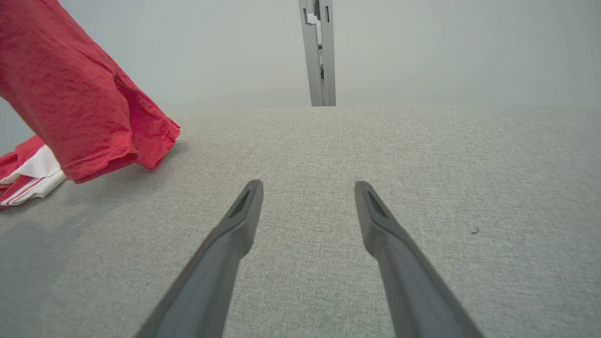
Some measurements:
point (338,142) range from camera (centimetres): 28.8
foreground pick, point (417,257) vs point (550,239): point (417,257)
closest between point (91,139) and point (404,85): point (91,139)
point (422,211) distance from viewpoint (centimetres): 19.3
